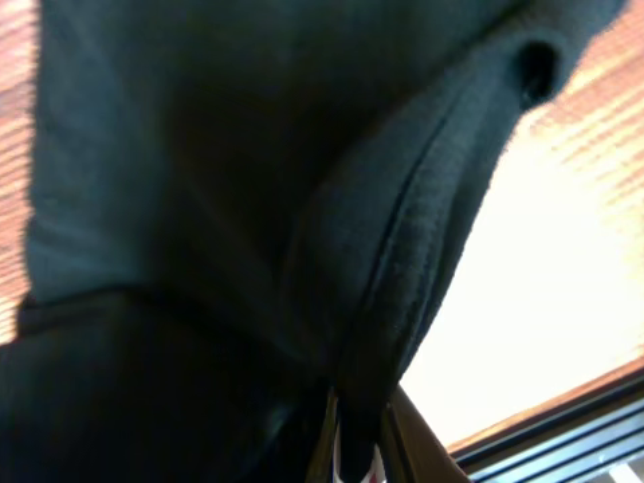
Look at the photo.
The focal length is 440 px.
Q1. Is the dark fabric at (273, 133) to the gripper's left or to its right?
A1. left

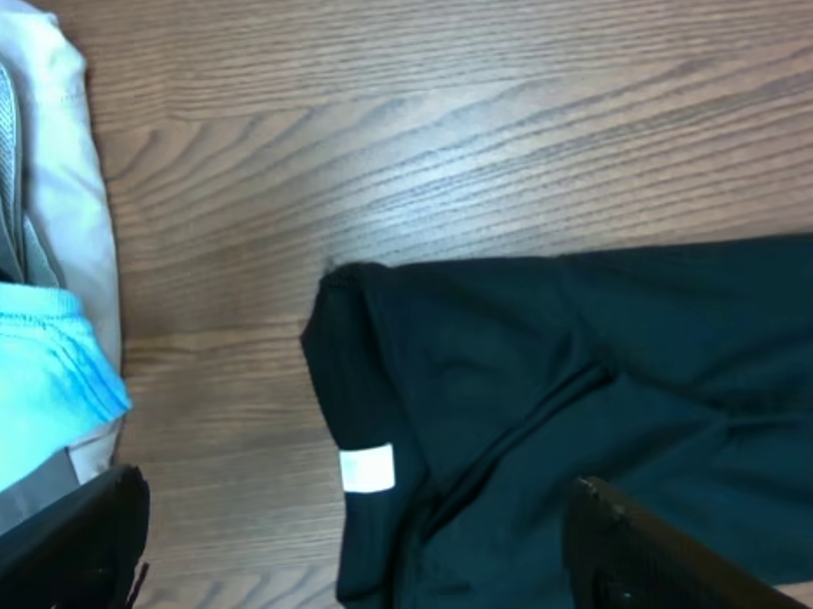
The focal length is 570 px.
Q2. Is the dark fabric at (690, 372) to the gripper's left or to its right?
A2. right

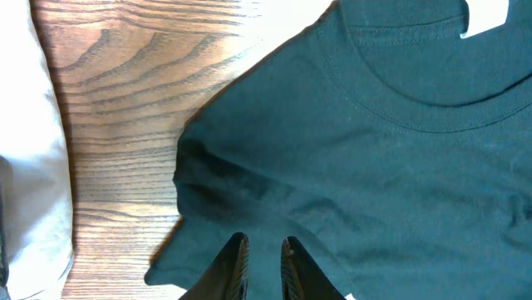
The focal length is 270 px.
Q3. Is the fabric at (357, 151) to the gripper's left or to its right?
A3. right

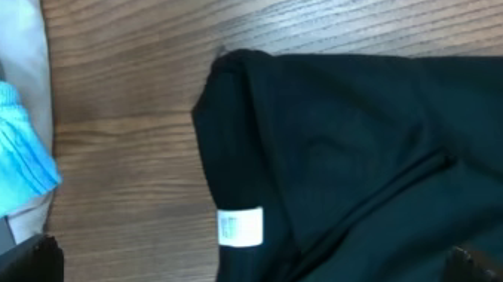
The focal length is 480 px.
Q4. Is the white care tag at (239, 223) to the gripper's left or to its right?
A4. left

